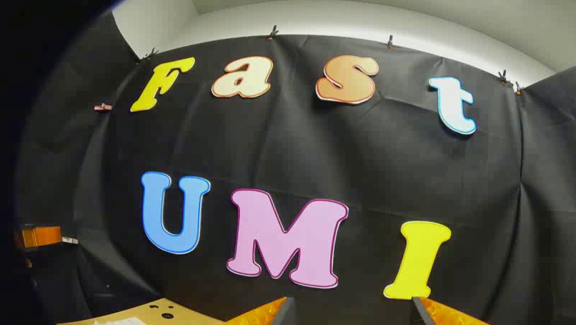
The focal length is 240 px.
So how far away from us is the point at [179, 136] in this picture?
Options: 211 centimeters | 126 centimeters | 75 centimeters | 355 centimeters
75 centimeters
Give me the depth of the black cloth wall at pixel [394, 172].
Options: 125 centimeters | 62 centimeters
62 centimeters
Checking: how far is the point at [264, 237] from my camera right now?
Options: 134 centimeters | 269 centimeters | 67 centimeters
67 centimeters
